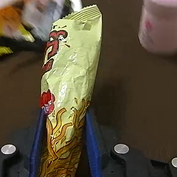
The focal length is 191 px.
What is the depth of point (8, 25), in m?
0.252
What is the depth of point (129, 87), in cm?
17.4
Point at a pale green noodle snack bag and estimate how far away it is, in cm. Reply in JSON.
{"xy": [72, 59], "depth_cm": 12.8}
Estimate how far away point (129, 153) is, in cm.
7.2
